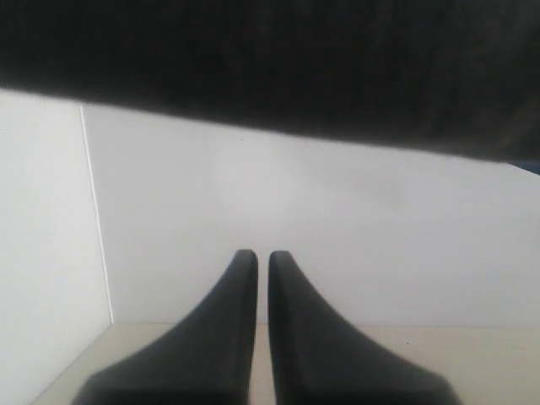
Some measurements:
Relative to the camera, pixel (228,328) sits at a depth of 73 mm.
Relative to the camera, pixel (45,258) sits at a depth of 623 mm.
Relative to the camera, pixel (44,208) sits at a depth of 625 mm.
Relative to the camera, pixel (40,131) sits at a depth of 625 mm.
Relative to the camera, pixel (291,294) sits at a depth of 88 mm.
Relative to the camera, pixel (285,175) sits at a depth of 700 mm.
